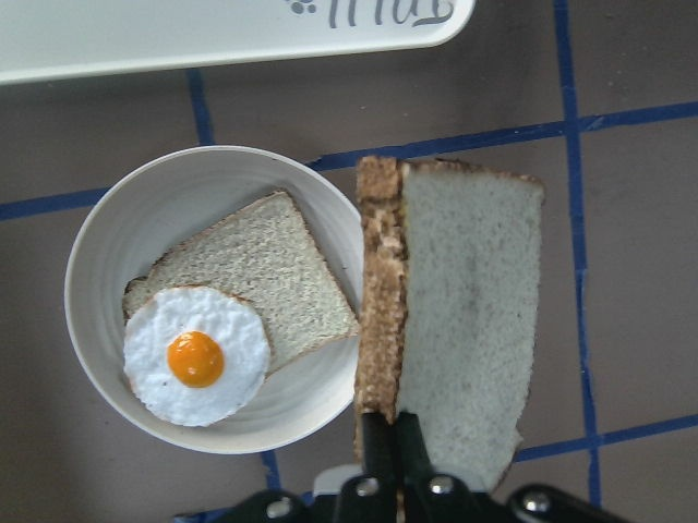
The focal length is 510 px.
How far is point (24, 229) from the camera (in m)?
0.322
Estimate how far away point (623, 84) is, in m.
0.347
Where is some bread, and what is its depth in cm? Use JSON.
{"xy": [452, 228], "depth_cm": 16.2}
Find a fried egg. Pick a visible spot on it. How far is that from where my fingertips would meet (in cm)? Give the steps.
Where the fingertips would meet: pixel (388, 443), depth ≈ 16.0 cm
Fried egg: pixel (197, 353), depth ≈ 31.2 cm
Forward = object depth − fingertip depth = 31.2 − 16.0 = 15.2 cm
Right of the fingertips ≈ -10.6 cm
Down from the fingertips ≈ -0.1 cm
Total distance = √(forward² + right² + down²) = √(15.2² + (-10.6)² + (-0.1)²) = 18.5 cm
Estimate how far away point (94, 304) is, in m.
0.317
